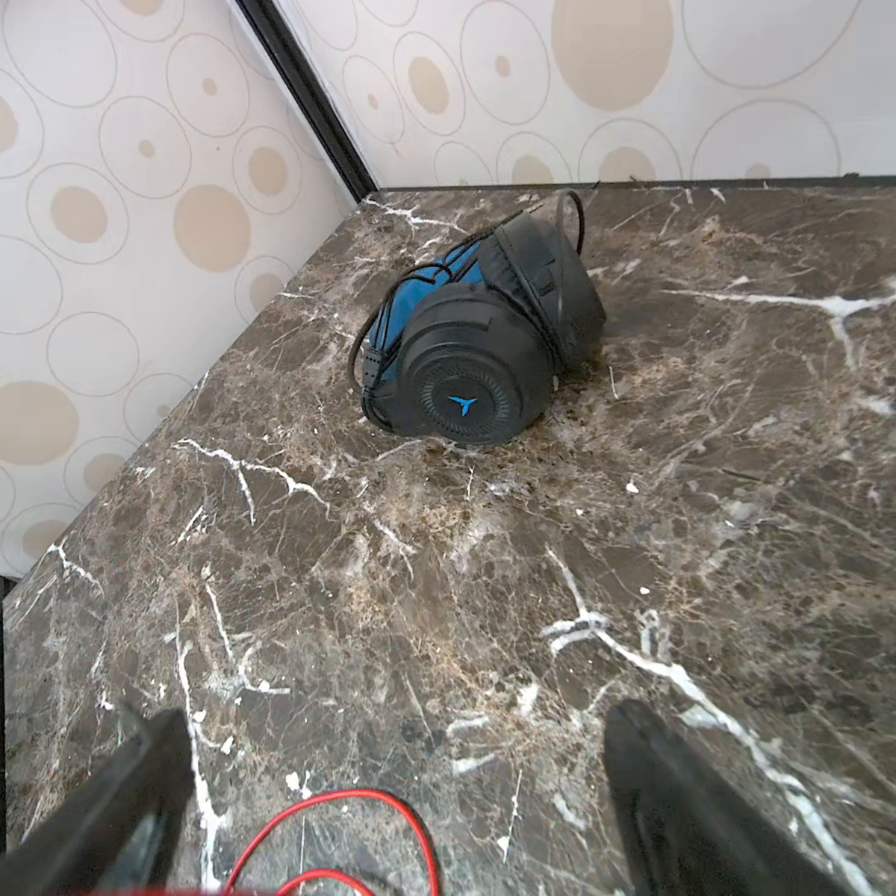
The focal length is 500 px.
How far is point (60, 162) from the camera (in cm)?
57.8
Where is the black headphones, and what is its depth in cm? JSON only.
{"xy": [478, 349], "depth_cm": 28.7}
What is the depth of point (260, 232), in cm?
73.5
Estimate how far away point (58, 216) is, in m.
0.592
